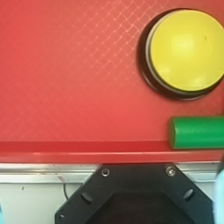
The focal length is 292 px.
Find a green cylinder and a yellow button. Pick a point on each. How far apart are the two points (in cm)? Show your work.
Green cylinder: pixel (206, 131), depth: about 25.3 cm
Yellow button: pixel (188, 47), depth: about 24.4 cm
Gap across the image: about 7.4 cm
Depth gap = 25.3 - 24.4 = 0.9 cm
Distance = sqrt(gap across the image^2 + depth gap^2) = sqrt(7.4^2 + 0.9^2) = 7.5 cm
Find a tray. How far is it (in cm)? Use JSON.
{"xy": [20, 93], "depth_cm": 27.8}
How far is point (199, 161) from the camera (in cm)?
26.5
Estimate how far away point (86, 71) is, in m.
0.281
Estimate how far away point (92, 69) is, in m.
0.281
